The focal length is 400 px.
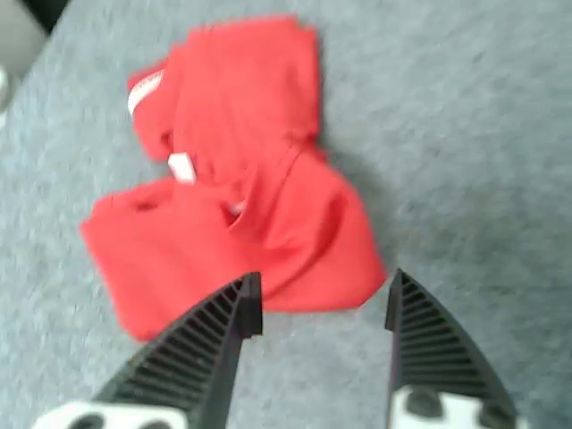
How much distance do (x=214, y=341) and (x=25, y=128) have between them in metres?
0.296

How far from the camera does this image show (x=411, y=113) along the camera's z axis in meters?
0.249

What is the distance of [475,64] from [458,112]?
32 millimetres

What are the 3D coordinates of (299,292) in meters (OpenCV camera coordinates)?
(0.008, 0.042, 0.221)

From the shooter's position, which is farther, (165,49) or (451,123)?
(165,49)

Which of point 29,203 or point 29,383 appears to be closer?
point 29,383

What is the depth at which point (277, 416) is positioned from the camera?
0.754 feet

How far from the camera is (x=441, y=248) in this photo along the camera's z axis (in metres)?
0.229

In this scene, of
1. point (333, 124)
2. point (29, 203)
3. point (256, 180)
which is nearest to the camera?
point (256, 180)

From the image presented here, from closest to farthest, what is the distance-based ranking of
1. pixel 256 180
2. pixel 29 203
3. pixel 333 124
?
pixel 256 180, pixel 333 124, pixel 29 203

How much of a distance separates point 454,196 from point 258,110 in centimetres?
12.4

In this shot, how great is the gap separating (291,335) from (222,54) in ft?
0.583

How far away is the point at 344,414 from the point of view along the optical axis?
8.78 inches

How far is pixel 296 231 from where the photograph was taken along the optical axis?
0.677ft

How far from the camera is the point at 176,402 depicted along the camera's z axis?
0.080 meters

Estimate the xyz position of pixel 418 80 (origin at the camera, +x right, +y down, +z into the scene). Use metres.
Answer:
(0.084, -0.084, 0.252)

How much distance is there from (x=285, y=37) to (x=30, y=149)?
20.8 centimetres

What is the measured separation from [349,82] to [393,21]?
1.95 inches

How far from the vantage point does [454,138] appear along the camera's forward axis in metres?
0.240

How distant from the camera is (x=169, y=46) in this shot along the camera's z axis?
0.980 feet

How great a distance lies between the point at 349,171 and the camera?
250 millimetres

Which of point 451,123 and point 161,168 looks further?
point 161,168

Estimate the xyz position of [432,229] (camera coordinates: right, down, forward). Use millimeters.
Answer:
(85, 8, 233)
